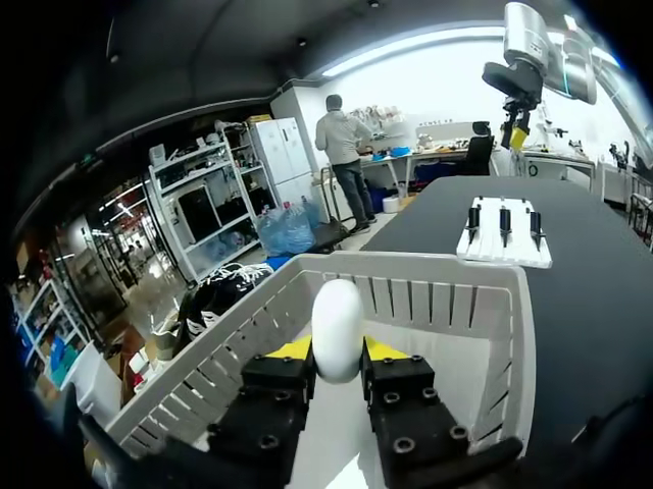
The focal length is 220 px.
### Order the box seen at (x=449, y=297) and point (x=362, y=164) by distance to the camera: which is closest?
The box seen at (x=449, y=297).

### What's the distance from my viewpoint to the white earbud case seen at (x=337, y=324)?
About 0.09 m.

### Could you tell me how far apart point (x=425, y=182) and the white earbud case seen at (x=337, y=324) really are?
About 3.01 m.

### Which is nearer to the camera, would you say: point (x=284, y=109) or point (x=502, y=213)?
Point (x=502, y=213).

